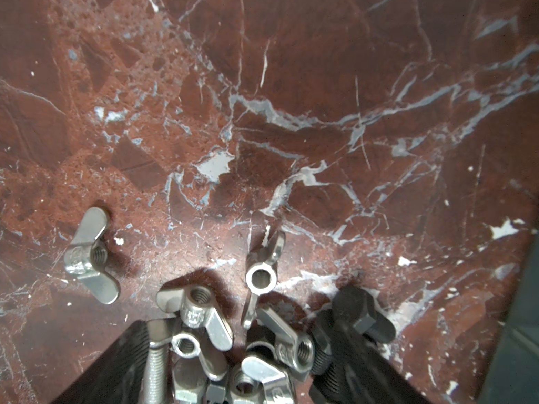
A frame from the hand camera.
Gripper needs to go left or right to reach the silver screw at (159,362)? Left
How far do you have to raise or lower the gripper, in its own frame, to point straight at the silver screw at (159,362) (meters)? Down 0.069 meters
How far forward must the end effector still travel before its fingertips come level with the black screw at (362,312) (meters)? 0.021 meters
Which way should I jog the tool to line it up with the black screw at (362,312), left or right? Right
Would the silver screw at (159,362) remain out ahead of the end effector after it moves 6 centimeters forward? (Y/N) N
